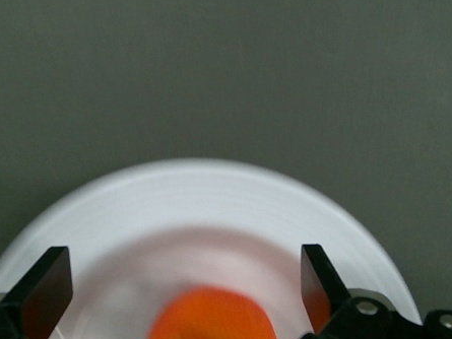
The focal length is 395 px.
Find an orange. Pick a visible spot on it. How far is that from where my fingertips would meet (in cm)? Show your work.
Where the fingertips would meet: pixel (187, 270), depth ≈ 16.4 cm
Orange: pixel (211, 327), depth ≈ 19.5 cm
Forward = object depth - fingertip depth = 19.5 - 16.4 = 3.1 cm
Right of the fingertips ≈ 1.0 cm
Down from the fingertips ≈ 4.0 cm
Straight-line distance = √(forward² + right² + down²) = √(3.1² + 1.0² + 4.0²) = 5.2 cm
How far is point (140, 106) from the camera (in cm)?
21.9
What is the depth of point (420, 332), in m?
0.100
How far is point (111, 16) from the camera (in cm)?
21.7
